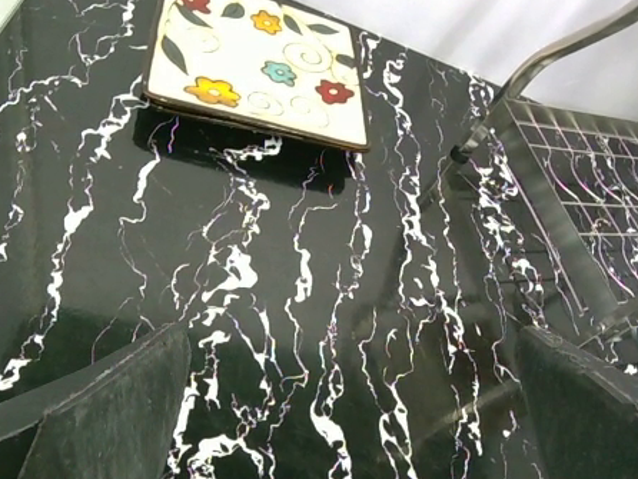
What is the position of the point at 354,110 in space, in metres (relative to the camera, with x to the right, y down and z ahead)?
(0.036, -0.130, 0.568)

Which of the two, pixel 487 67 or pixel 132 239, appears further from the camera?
pixel 487 67

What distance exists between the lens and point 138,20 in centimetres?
57.7

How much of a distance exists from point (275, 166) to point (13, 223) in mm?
219

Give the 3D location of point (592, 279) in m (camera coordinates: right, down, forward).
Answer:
(0.251, 0.036, 0.489)

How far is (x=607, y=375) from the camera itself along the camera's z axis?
9.9 cm

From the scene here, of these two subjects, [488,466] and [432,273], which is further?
[432,273]

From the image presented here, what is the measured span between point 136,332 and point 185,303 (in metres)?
0.04

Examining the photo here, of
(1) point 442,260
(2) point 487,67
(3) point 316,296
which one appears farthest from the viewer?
(2) point 487,67

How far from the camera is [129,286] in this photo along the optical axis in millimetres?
408

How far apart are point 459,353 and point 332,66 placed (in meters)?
0.33

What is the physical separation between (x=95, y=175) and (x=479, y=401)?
0.36 meters

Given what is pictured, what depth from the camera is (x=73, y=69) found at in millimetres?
510

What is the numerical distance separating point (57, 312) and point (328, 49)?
400 mm

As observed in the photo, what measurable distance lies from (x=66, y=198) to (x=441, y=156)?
38.8 cm

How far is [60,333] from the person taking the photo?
372mm

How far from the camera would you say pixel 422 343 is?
0.47 metres

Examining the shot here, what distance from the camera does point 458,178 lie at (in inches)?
24.34

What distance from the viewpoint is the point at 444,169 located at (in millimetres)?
618

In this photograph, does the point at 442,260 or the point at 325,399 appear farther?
the point at 442,260

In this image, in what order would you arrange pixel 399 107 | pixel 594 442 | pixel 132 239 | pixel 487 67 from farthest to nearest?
1. pixel 487 67
2. pixel 399 107
3. pixel 132 239
4. pixel 594 442

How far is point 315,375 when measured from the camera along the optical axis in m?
0.42

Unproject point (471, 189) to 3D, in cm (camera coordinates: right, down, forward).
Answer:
(17.1, -5.6, 61.5)
